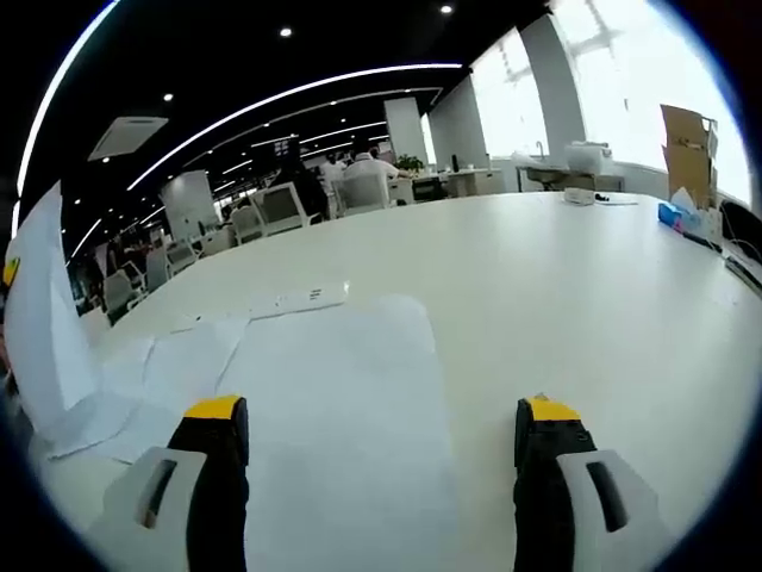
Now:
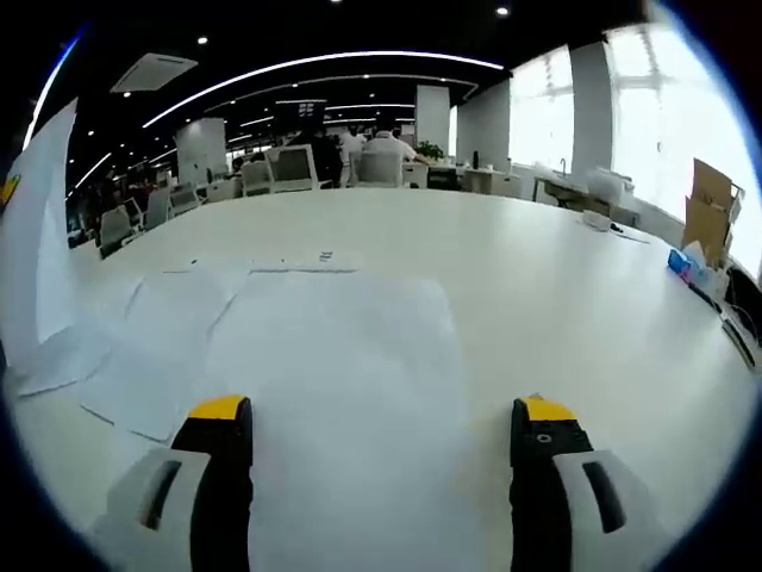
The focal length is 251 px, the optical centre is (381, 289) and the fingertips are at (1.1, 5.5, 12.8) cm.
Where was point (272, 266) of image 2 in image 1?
[268, 312]
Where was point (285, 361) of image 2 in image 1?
[286, 395]
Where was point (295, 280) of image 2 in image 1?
[290, 321]
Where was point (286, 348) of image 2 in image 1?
[286, 384]
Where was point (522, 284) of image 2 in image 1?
[512, 280]
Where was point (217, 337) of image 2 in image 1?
[225, 386]
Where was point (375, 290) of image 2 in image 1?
[363, 317]
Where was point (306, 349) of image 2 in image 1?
[303, 382]
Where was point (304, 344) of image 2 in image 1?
[301, 378]
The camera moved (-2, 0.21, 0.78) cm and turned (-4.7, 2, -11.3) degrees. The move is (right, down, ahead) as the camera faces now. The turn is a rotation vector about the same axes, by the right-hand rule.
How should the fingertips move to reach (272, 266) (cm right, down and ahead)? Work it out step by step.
In image 1: (268, 312)
Lens distortion: small
With the camera's turn undone = (268, 312) rotated by (4.7, -2, 11.3) degrees = (257, 268)
Shift in x = 257 − 272 = -15 px
Pixels from centre = 257 − 381 = -124 px
Depth = (focal length × move right − pixels from centre × move ahead) / shift = (251 × (-2) − (-124) × 0.78) / (-15) = (-502 − (-96.72)) / (-15) = -405.28 / (-15) = 27.0 cm
Right of the camera ≈ -12.7 cm
Down from the camera ≈ -2.7 cm
From the fingertips = (right, down, depth) − fingertips = (-12.7, -2.7, 27.0) − (1.1, 5.5, 12.8) = (-13.8, -8.2, 14.2) cm
Between the fingers? no
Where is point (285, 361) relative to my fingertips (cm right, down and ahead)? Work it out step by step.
In image 1: (286, 395)
Lens distortion: too large to triangulate
Estimated depth ≈ 14.2 cm
Right of the camera ≈ -5.9 cm
Down from the camera ≈ 4.4 cm
From the fingertips = (right, down, depth) − fingertips = (-5.9, 4.4, 14.2) − (1.1, 5.5, 12.8) = (-7.0, -1.1, 1.4) cm
Between the fingers? no
